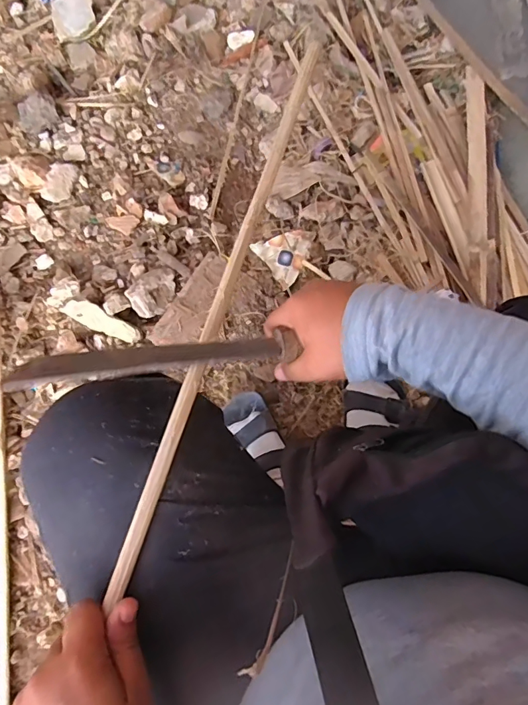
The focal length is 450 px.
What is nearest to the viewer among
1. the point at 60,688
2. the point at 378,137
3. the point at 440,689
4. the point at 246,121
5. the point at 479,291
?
the point at 440,689

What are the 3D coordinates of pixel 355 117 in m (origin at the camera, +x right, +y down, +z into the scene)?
(0.181, -0.466, 0.888)

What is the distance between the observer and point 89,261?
2.814 feet

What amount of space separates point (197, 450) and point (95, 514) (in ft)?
0.30

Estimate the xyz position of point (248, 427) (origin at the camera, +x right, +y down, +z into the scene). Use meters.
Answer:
(-0.025, 0.120, 0.712)

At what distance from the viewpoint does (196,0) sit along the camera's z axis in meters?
1.03

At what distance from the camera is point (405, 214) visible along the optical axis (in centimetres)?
78.4

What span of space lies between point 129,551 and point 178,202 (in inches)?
28.10

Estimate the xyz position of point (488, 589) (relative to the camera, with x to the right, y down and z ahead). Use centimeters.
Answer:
(15.4, 16.3, 30.7)

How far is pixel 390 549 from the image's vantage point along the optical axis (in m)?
0.38

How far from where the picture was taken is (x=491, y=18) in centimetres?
75.5

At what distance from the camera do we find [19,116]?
2.916 feet

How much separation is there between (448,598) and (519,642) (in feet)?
0.17

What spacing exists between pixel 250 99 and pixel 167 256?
395 millimetres

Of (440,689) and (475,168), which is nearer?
(440,689)

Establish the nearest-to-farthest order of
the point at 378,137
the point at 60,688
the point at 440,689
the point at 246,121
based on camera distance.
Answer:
the point at 440,689
the point at 60,688
the point at 378,137
the point at 246,121

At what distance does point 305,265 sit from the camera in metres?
0.82

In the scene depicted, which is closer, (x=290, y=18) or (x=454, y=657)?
(x=454, y=657)

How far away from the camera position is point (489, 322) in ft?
1.05

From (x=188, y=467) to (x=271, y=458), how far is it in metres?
0.33

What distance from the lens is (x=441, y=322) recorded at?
0.33 m

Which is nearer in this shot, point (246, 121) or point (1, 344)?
point (1, 344)

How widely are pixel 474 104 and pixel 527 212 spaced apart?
8.48 inches
